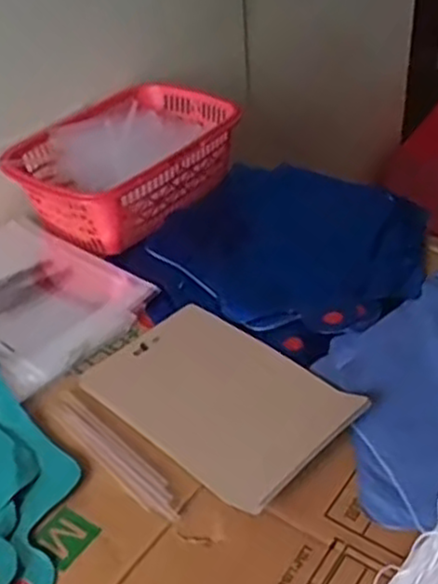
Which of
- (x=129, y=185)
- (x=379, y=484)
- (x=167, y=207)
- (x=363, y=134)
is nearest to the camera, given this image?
(x=379, y=484)

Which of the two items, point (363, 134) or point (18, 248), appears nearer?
point (18, 248)

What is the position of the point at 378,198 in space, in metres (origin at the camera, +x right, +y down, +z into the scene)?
(0.158, -0.092, 0.715)

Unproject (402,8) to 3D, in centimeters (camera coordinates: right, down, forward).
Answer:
(33.4, -51.2, 133.0)

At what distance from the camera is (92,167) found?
0.705 m

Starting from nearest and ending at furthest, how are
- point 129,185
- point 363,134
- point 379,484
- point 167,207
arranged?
point 379,484 → point 129,185 → point 167,207 → point 363,134

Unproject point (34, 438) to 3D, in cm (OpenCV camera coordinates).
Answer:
(-12.7, 10.2, 50.1)

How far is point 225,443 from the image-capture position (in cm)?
48.4

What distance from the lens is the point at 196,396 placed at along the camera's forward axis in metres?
0.520

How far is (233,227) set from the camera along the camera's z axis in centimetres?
75.2

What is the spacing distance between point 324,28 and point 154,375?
3.912 ft

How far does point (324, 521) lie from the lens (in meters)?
0.438

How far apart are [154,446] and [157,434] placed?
10 millimetres

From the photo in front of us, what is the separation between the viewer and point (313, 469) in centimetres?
46.9

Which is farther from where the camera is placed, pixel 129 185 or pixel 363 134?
pixel 363 134

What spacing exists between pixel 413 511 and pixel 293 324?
0.184m

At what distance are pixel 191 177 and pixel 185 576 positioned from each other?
408mm

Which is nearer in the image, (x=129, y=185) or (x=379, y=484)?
(x=379, y=484)

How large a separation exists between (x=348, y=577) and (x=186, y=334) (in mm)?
230

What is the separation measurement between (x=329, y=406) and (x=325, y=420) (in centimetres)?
1.3

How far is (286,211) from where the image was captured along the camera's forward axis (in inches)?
29.02

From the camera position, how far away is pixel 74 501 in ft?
1.515

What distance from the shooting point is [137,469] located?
0.476 m
